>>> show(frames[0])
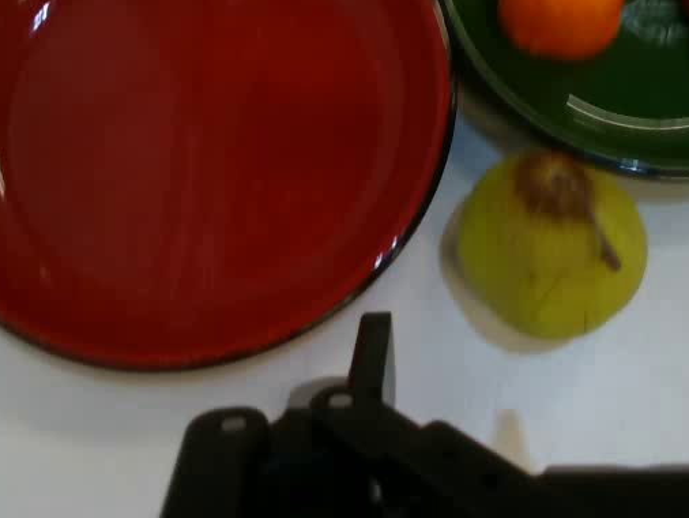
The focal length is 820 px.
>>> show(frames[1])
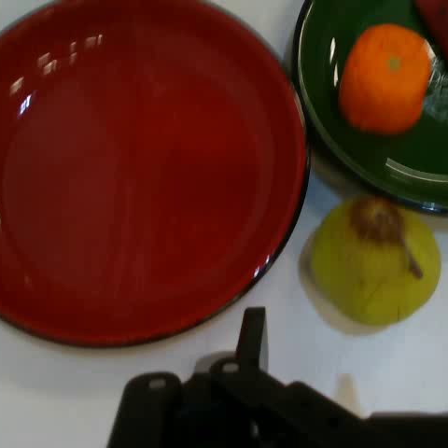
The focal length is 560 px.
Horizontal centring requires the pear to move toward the left.
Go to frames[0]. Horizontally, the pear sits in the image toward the right.
